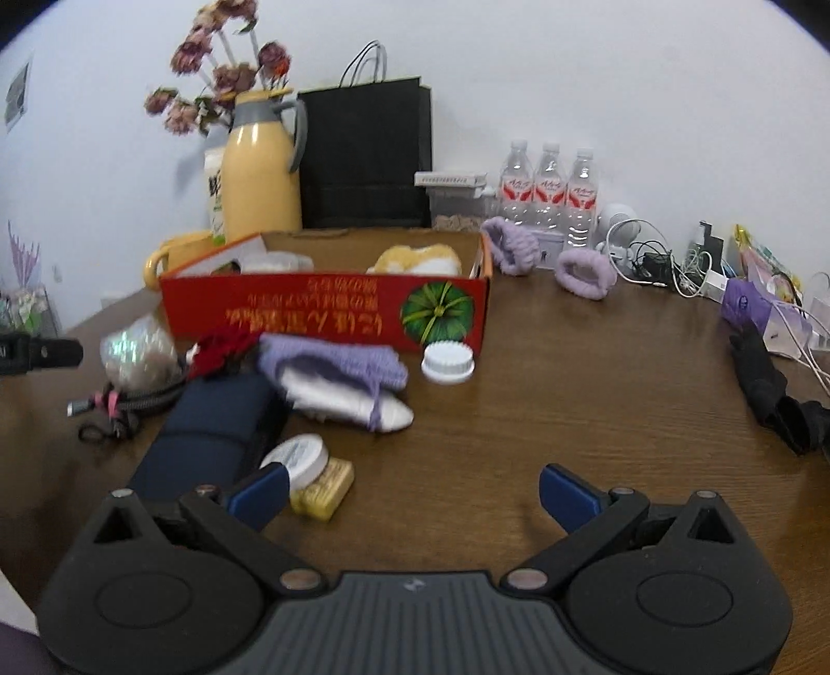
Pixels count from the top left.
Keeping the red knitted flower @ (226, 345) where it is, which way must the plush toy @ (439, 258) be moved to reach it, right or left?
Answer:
left
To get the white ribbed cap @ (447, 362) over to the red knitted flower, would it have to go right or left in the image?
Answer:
left
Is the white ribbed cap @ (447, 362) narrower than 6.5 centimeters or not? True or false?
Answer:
true
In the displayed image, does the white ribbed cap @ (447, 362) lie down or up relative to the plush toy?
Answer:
down
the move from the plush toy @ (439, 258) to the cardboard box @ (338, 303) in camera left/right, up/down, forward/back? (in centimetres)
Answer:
9.0 centimeters to the left, 6.8 centimeters down, 9.9 centimeters back
